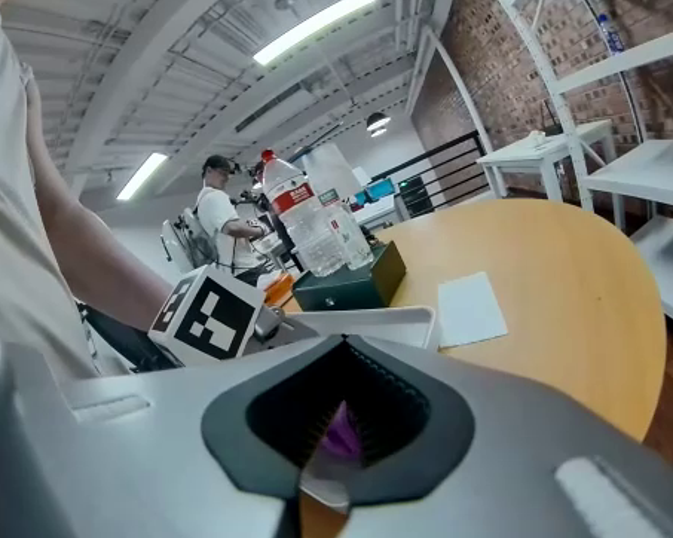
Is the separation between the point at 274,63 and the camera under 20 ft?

Yep

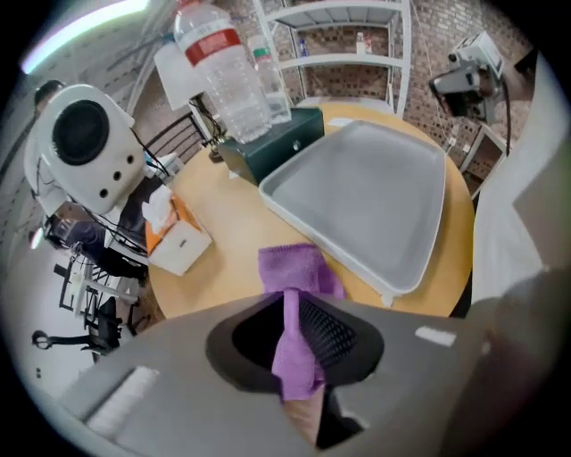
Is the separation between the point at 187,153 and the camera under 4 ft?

Nope

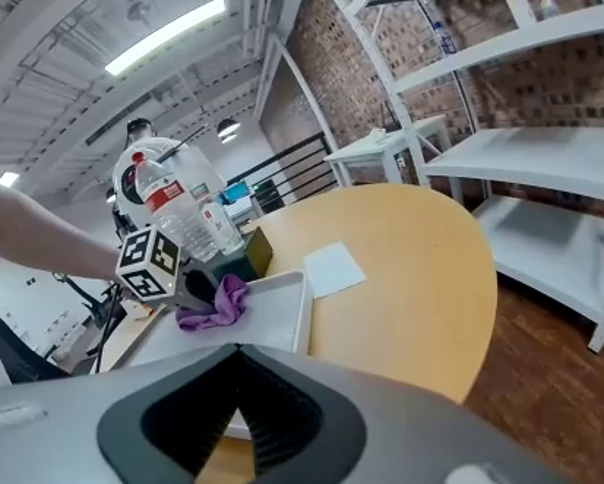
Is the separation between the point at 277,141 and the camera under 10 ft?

Nope

